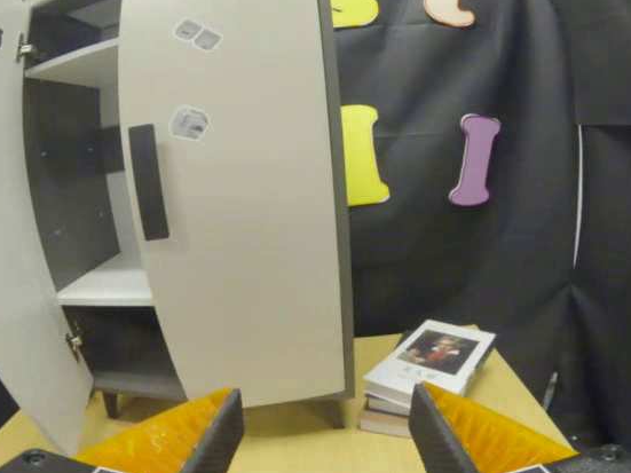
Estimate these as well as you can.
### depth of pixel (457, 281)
around 105.8 cm

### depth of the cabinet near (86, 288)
around 54.4 cm

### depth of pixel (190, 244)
around 45.9 cm

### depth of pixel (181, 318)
around 48.8 cm

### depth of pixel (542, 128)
around 88.7 cm

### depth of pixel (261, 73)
around 40.2 cm

